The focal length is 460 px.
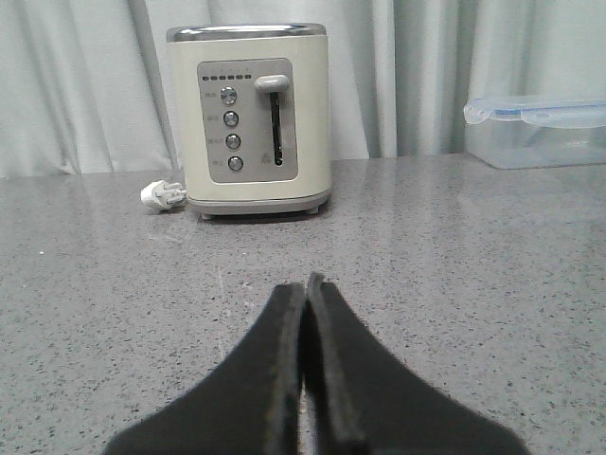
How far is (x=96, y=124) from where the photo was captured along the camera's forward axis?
67.0cm

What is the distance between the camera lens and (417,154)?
719mm

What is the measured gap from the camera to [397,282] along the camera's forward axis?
33.2cm

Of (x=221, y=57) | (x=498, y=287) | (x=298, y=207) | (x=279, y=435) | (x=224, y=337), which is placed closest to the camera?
(x=279, y=435)

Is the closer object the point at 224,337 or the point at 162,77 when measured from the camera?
the point at 224,337

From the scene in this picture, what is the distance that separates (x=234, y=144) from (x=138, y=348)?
8.11 inches

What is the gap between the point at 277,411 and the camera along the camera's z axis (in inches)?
2.54

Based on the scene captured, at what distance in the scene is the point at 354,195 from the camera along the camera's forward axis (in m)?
0.522

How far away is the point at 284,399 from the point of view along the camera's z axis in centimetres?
6.9

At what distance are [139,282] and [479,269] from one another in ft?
0.836

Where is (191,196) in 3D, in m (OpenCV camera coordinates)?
(-0.109, -0.009, 0.453)

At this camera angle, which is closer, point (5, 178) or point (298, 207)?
point (298, 207)

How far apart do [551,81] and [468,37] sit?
0.459 ft

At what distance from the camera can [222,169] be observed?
1.418 ft

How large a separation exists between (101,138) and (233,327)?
1.619 ft

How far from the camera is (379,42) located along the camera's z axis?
64.6 centimetres

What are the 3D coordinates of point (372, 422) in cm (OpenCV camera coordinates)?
(0.9, 2.8, 6.0)

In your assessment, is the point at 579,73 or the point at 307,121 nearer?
the point at 307,121

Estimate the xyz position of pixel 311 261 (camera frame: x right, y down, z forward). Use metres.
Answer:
(0.007, 0.044, 0.373)

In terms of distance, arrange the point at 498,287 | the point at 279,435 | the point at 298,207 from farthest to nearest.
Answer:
the point at 298,207 > the point at 498,287 > the point at 279,435

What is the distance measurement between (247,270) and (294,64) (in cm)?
18.0

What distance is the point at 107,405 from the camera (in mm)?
232
